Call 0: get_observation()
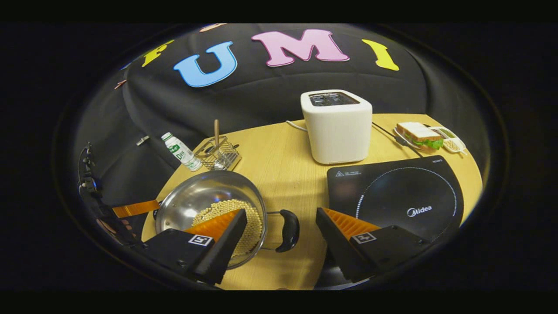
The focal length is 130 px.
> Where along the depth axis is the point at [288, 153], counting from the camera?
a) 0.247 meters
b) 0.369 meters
b
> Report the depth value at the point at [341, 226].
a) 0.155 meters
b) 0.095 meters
b
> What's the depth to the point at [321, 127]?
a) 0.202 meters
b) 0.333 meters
a
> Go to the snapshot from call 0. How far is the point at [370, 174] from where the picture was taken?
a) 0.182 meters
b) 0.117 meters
a
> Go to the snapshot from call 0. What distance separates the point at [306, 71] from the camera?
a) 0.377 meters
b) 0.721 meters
a
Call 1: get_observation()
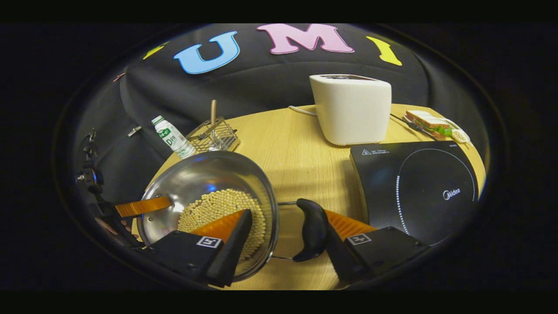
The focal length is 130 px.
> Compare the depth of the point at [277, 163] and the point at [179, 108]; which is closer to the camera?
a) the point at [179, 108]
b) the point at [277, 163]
b
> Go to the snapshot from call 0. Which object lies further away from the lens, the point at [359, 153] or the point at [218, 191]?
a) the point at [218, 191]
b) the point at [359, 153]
a
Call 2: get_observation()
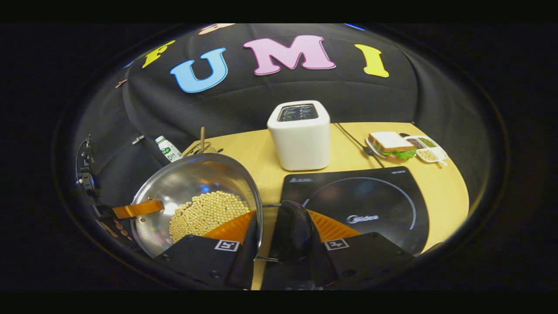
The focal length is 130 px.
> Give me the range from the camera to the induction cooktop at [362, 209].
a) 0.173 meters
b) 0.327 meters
a
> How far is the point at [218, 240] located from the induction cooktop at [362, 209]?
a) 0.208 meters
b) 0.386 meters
a
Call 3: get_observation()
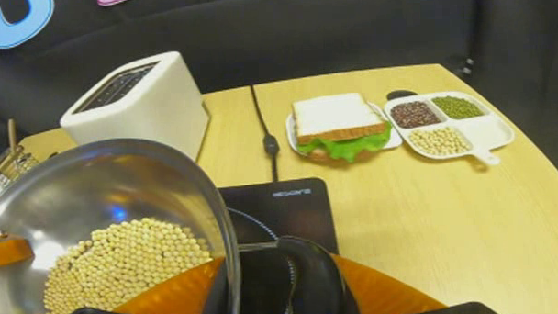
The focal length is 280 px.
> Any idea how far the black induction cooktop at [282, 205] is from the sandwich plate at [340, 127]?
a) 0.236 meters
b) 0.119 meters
b
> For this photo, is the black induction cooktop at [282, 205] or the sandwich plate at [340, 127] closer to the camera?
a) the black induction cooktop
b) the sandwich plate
a
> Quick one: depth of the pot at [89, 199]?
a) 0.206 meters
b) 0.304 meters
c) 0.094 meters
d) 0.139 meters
a
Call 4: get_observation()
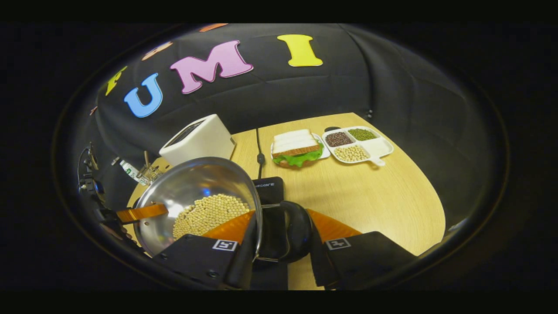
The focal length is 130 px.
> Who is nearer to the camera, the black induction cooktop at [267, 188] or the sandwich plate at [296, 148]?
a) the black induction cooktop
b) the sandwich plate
a
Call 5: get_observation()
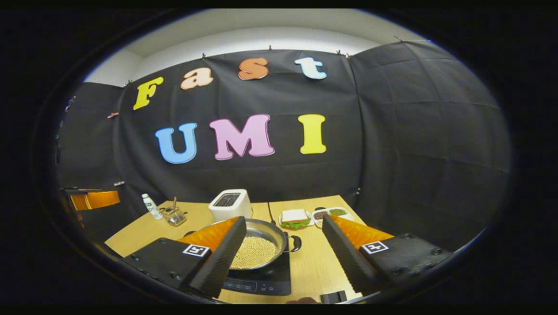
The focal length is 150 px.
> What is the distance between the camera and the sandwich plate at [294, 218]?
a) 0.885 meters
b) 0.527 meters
b
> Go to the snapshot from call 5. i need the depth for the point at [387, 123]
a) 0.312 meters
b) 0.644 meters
b
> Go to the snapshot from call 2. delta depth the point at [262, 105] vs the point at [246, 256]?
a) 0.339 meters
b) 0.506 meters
b
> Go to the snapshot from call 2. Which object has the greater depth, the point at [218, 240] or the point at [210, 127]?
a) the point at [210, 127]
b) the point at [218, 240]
a
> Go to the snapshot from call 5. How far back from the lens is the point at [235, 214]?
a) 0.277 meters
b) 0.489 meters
b
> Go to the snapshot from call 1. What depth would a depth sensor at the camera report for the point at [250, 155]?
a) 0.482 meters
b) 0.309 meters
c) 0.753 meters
b
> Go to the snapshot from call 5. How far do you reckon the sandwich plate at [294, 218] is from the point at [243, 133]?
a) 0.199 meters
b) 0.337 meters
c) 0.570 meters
c
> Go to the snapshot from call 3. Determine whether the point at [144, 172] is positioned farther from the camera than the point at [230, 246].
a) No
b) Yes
b
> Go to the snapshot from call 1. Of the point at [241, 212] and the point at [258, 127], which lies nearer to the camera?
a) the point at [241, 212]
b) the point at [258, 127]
a
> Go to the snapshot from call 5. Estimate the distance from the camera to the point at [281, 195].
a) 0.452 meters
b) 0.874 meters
b
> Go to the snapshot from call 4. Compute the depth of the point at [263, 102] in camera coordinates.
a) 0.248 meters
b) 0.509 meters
b
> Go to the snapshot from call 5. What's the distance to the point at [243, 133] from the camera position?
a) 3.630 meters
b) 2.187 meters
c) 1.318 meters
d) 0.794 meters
d
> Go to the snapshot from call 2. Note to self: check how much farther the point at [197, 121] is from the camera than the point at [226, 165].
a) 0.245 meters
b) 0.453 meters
b
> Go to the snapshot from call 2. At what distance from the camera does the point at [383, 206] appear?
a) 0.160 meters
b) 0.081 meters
a
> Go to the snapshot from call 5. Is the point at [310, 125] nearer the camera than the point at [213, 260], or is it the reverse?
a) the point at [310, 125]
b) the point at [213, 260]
b
